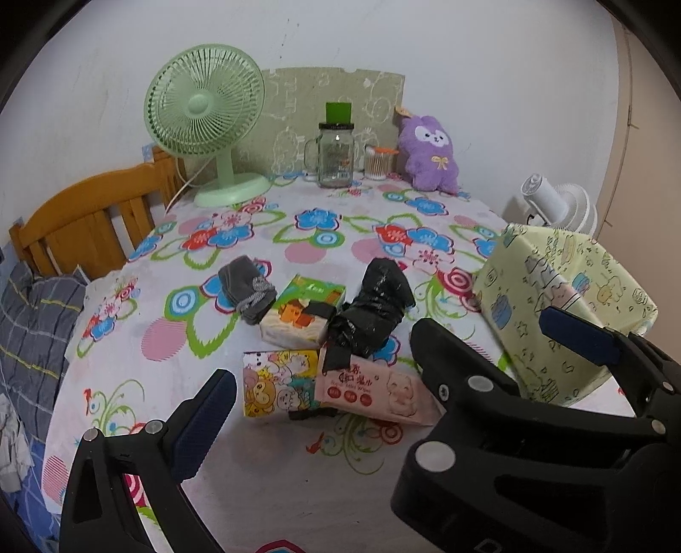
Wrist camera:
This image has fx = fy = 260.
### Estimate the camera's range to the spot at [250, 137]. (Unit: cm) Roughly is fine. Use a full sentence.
The distance between the lens and the spot at [250, 137] is 52 centimetres.

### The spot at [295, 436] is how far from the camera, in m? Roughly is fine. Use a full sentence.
The distance from the camera to the spot at [295, 436] is 0.16 metres.

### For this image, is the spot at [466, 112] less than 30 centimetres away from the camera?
no

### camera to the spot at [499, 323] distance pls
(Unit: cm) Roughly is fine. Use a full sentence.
From the viewpoint of this photo, the spot at [499, 323] is 22 centimetres away.

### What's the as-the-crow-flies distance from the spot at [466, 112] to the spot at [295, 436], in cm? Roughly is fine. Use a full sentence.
Measured point to point, the spot at [466, 112] and the spot at [295, 436] are 81 centimetres apart.

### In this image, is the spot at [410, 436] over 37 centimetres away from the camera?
no

